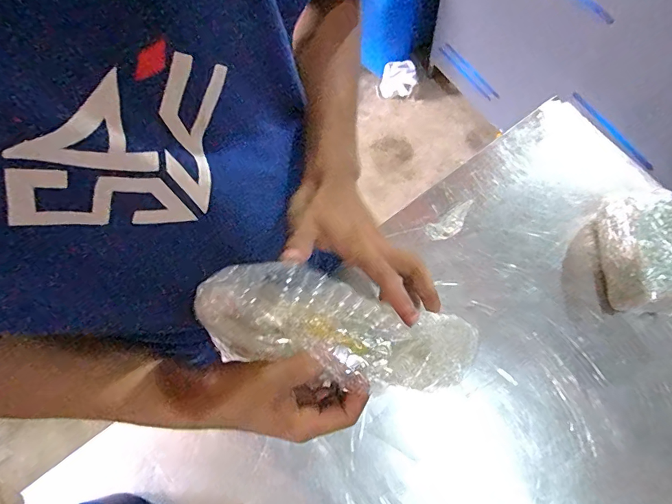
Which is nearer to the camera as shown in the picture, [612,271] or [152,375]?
[152,375]

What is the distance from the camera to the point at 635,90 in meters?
0.925

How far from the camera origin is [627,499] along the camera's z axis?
1.653 feet

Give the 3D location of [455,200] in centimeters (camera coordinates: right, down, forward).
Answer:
(19.5, -8.3, 64.9)

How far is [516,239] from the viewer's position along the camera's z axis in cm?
61.4

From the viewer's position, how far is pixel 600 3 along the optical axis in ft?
2.889

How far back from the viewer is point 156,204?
10.07 inches

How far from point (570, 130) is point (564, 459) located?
52.2 cm

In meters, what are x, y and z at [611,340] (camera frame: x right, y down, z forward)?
(0.398, 0.128, 0.558)

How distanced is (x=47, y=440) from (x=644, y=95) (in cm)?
189.9

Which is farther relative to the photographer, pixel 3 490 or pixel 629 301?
pixel 3 490

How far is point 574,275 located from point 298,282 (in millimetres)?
491

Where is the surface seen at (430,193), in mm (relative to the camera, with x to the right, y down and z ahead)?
(157, -96, 661)

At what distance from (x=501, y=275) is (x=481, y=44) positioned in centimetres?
103.9

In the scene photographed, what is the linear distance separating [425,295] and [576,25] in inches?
40.04

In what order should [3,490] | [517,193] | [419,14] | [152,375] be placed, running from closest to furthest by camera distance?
[152,375] → [517,193] → [3,490] → [419,14]

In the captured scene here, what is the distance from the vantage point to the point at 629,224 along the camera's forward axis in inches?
20.98

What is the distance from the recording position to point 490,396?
1.790 feet

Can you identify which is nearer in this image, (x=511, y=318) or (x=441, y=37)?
(x=511, y=318)

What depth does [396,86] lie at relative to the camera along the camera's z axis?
62.07 inches

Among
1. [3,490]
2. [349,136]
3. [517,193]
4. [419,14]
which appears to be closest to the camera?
[349,136]

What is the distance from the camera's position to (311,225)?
347 mm

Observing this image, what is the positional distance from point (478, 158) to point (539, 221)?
145 mm
